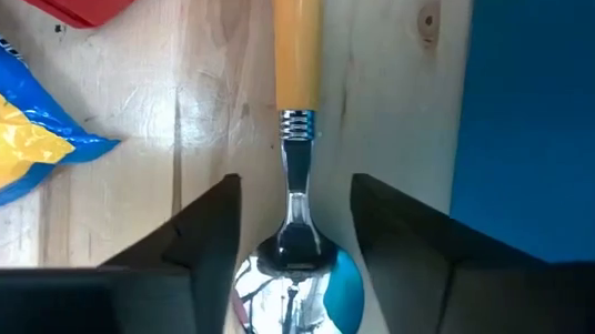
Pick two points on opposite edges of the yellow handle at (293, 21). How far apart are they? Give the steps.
Actual size ≈ 1.2 cm
Opposite edges: (274, 21), (321, 22)
Size in the image = √((321 - 274)² + (22 - 21)²) = 47 px
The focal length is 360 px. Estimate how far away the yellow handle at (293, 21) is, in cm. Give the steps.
Distance from the camera = focal length · actual size / size in the image = 360 · 1.2 / 47 = 9.2 cm
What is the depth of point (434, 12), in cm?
10.9
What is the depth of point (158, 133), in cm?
10.9
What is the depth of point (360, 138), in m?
0.11
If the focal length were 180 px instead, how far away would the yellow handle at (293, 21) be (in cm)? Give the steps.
Distance from the camera = focal length · actual size / size in the image = 180 · 1.2 / 47 = 4.6 cm
